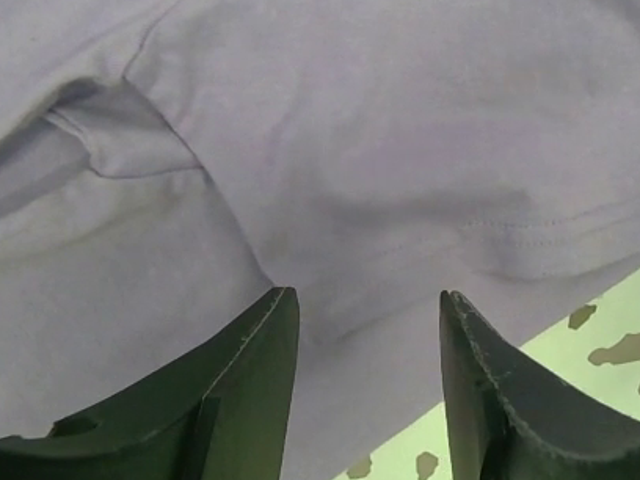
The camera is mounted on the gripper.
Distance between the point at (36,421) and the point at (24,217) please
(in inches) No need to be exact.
2
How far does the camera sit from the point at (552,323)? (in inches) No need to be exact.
9
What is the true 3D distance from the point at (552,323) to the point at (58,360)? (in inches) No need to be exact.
6
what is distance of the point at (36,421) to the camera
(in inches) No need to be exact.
7
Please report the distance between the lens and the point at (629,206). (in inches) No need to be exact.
9
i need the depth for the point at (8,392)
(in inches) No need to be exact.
7
